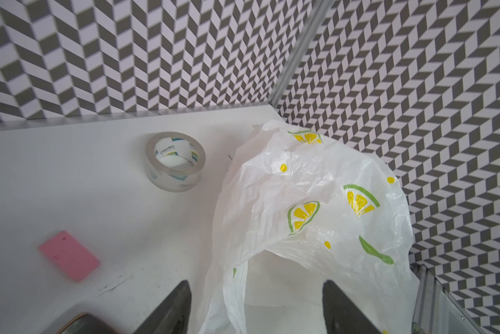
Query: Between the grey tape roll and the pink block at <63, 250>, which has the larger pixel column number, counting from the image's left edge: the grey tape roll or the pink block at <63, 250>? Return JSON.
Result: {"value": "the grey tape roll"}
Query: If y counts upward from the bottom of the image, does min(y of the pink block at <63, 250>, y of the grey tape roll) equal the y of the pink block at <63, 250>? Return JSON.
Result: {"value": "yes"}
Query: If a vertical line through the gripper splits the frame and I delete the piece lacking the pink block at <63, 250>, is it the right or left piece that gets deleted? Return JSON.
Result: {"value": "right"}
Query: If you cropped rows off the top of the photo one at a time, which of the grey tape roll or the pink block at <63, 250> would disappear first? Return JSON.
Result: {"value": "the grey tape roll"}
